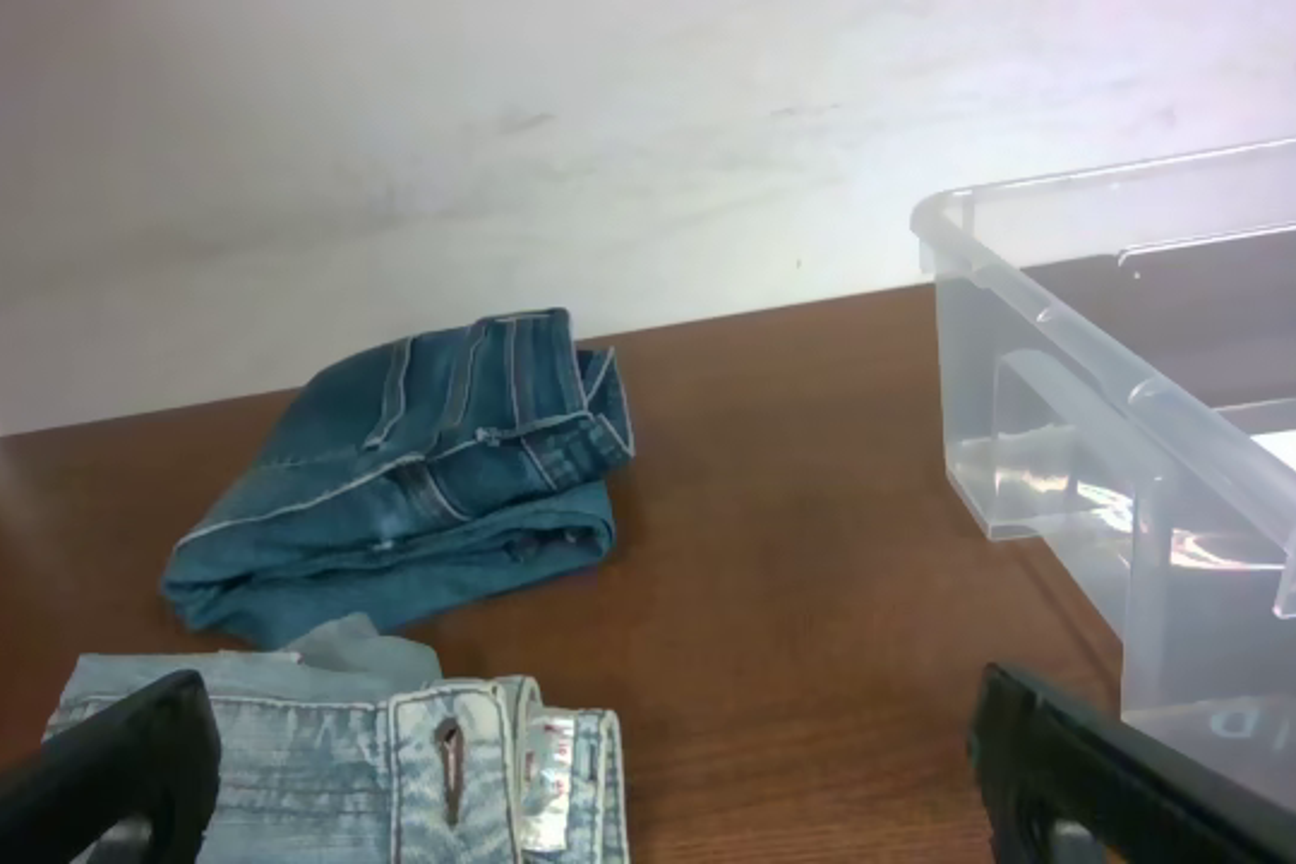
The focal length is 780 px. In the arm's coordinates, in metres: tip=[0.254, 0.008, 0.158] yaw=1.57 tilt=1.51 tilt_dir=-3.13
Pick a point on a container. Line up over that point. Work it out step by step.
Container: pixel (1129, 382)
Spot straight below the gripper: below the image
Gap right in the image ~ 0.135 m
Gap up in the image ~ 0.116 m
Image right, in the arm's axes = (cos(yaw), sin(yaw)) = (cos(1.57), sin(1.57)) = (0.001, 1.000)
Image up, in the arm's axes = (-sin(yaw), cos(yaw)) = (-1.000, 0.001)
Move = gap right * image right + gap up * image up = 0.135 * (0.001, 1.000) + 0.116 * (-1.000, 0.001) = (-0.116, 0.135) m
Target = tip + move = (0.254, 0.008) + (-0.116, 0.135) = (0.138, 0.143) m
Length of the move = sqrt((-0.116)**2 + 0.135**2) = 0.178 m
Already lined up (within 0.02 m)? 0.178 >= 0.02, so no
